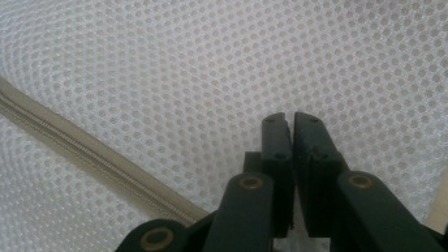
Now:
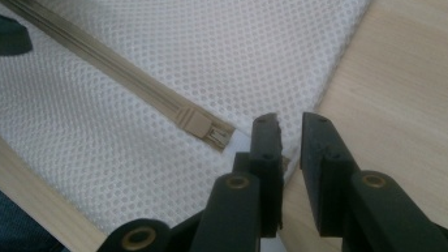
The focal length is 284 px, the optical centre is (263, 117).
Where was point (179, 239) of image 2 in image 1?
on the gripper
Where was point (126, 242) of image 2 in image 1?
on the gripper
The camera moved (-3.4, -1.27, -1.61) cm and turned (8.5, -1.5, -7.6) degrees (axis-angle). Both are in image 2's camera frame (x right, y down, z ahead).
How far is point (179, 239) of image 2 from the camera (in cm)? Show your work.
In image 1: it moves with the camera, so can't triangulate
Depth ≈ 5.8 cm
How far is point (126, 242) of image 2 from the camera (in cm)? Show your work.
In image 1: it moves with the camera, so can't triangulate
Depth ≈ 5.2 cm
